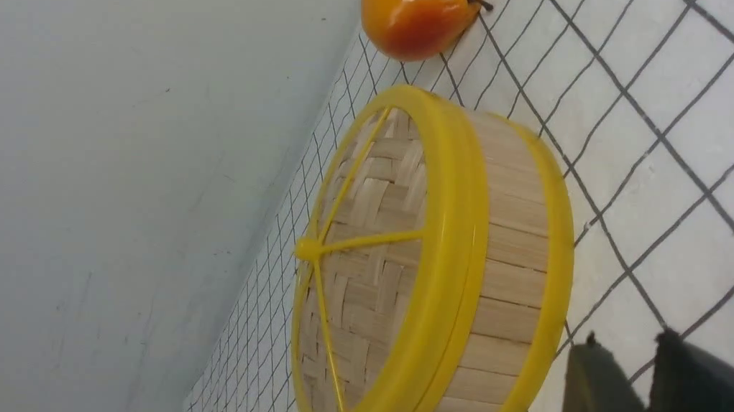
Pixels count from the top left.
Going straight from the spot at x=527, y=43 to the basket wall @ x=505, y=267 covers 0.16 meters.
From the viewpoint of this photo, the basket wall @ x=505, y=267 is 0.33 meters away.
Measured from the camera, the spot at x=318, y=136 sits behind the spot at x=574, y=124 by 0.45 meters.
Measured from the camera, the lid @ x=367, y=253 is 0.37 meters away.
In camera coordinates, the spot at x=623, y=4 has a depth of 0.34 meters.
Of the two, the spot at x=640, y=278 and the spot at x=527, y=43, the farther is the spot at x=527, y=43.
